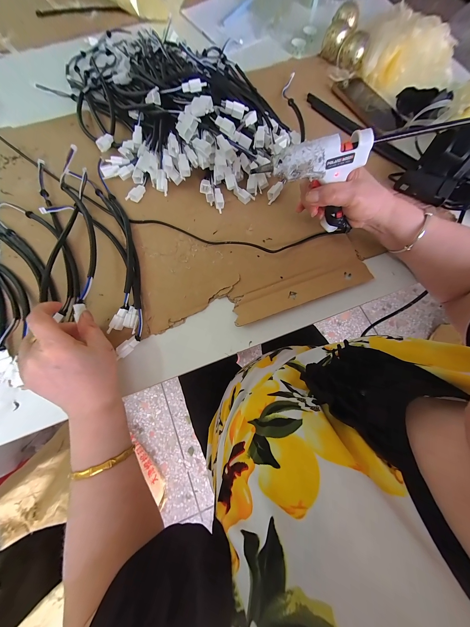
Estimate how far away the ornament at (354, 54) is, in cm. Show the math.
Endpoints: (360, 30), (345, 70)
Physical span ≈ 8.9 cm
Apparent span = √((360 - 345)² + (70 - 30)²) = 43 px
Focal length ≈ 200 px
Distance from the camera = focal length × physical span / apparent span = 200 × 8.9 / 43 = 41.4 cm
